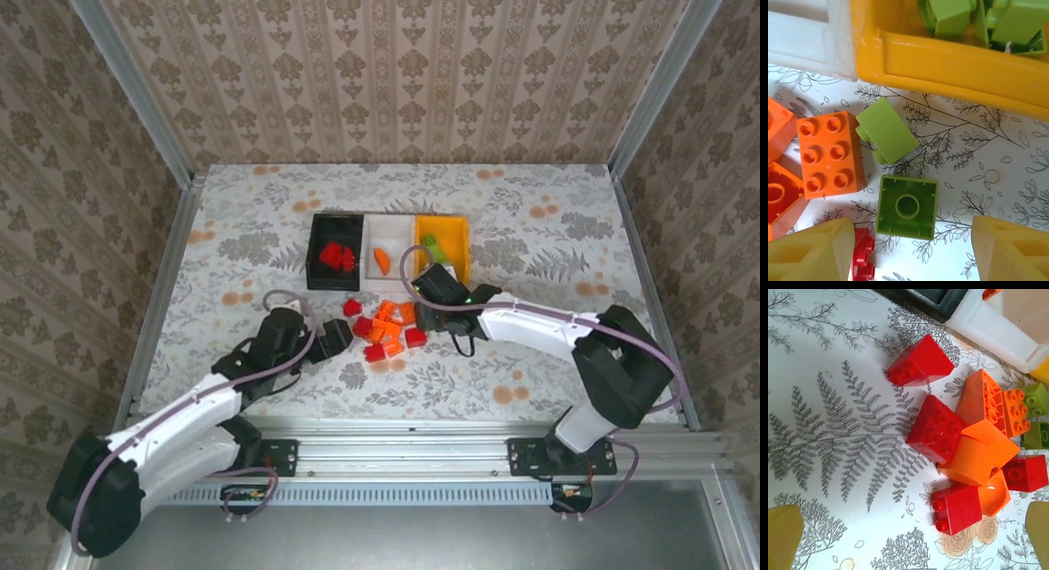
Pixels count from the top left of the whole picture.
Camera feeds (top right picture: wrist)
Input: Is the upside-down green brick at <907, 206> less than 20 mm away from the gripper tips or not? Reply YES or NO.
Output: NO
